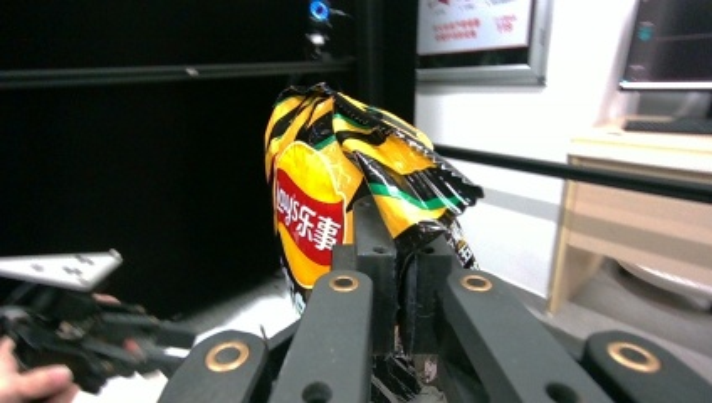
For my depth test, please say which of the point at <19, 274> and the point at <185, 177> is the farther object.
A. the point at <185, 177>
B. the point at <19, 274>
A
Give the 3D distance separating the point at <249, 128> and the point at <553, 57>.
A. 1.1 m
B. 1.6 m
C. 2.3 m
A
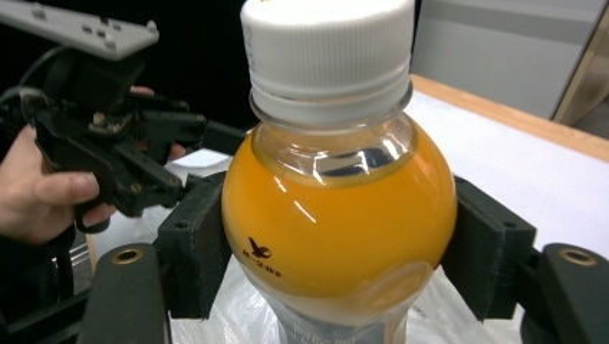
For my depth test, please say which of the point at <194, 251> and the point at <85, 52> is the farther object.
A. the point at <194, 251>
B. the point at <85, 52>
B
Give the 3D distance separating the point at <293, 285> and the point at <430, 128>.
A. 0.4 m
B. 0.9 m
A
